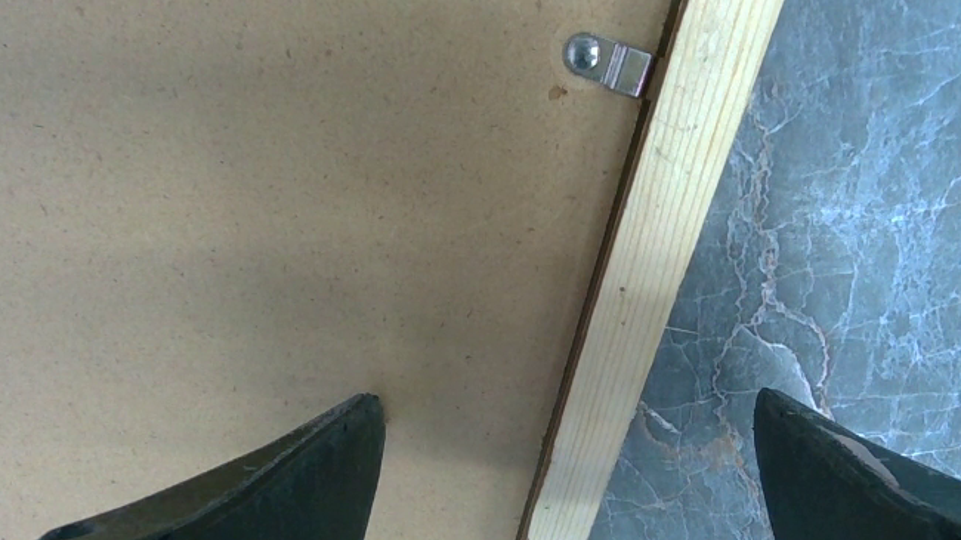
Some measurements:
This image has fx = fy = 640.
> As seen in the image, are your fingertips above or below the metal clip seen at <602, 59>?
Below.
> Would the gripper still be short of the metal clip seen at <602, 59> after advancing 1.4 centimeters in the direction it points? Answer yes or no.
Yes.
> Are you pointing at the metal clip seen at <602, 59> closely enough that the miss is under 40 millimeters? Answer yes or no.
No.
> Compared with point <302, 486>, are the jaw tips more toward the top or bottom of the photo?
Top.
